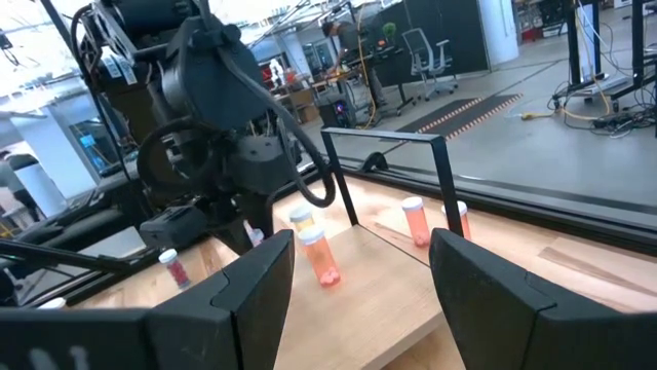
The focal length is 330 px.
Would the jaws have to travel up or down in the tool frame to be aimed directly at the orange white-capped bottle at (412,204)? down
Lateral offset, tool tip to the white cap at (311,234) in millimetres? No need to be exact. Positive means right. -33
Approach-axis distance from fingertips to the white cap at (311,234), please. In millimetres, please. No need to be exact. 224
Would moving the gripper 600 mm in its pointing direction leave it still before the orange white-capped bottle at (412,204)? Nope
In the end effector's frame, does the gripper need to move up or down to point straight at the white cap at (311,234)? down
